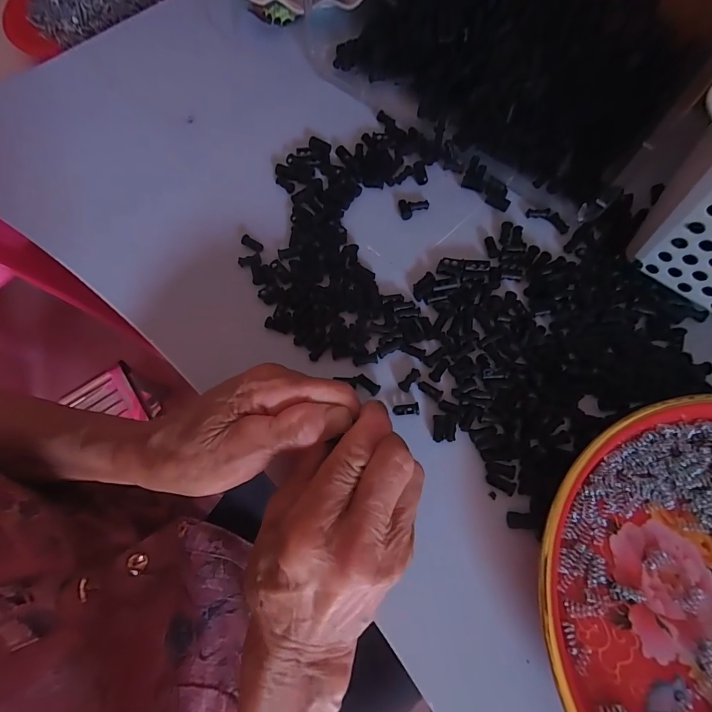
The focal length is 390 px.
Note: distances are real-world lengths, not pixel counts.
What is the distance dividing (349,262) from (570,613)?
24.8 centimetres

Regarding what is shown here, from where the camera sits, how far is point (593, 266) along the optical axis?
0.921 ft

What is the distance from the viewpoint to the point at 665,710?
0.187 m

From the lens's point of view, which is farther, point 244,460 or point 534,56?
point 534,56

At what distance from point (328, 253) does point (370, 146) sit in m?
0.111

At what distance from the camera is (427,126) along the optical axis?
0.327m

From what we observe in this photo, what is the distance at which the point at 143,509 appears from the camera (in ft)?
1.096

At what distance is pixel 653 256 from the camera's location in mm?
259

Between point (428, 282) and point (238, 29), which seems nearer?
point (428, 282)

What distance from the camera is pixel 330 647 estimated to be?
7.35 inches

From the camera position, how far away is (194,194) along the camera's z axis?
0.511 meters

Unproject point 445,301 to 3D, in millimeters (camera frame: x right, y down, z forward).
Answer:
(63, -39, 277)

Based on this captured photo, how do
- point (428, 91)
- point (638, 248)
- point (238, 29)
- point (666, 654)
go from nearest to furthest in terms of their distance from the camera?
point (666, 654)
point (638, 248)
point (428, 91)
point (238, 29)

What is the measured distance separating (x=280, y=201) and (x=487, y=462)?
251mm

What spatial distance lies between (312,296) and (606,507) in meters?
0.224

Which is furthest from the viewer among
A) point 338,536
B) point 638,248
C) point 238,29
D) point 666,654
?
point 238,29

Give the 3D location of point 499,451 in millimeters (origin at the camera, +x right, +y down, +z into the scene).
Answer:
(87, 58, 238)

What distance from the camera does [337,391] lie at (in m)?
0.201

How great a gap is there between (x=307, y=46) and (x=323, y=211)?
0.185 meters

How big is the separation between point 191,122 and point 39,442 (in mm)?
363

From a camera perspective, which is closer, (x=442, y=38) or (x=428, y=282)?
(x=428, y=282)

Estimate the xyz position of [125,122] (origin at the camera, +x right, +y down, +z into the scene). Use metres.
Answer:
(-0.268, -0.271, 0.456)

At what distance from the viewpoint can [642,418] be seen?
8.55 inches
